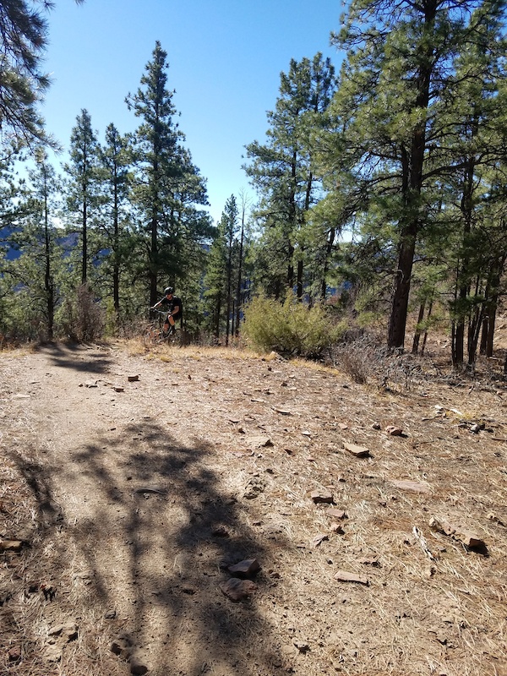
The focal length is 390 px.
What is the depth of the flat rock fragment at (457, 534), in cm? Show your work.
Endpoints: (429, 519), (486, 549)
True size ≈ 38.5 cm
Size in pixels = √((486 − 429)² + (549 − 519)²) = 64 px
Depth = focal length × true size ÷ size in pixels = 390 × 38.5 ÷ 64 = 234.6 cm
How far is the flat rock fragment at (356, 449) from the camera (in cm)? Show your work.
Endpoints: (343, 447), (370, 454)
True size ≈ 24.0 cm
Size in pixels = √((370 − 343)² + (454 − 447)²) = 28 px
Depth = focal length × true size ÷ size in pixels = 390 × 24.0 ÷ 28 = 334.3 cm
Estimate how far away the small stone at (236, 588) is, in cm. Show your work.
Endpoints: (220, 587), (256, 587)
True size ≈ 16.9 cm
Size in pixels = 256 − 220 = 36 px
Depth = focal length × true size ÷ size in pixels = 390 × 16.9 ÷ 36 = 183.1 cm
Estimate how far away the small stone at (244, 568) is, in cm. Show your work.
Endpoints: (229, 573), (260, 565)
True size ≈ 15.6 cm
Size in pixels = √((260 − 229)² + (573 − 565)²) = 32 px
Depth = focal length × true size ÷ size in pixels = 390 × 15.6 ÷ 32 = 190.1 cm
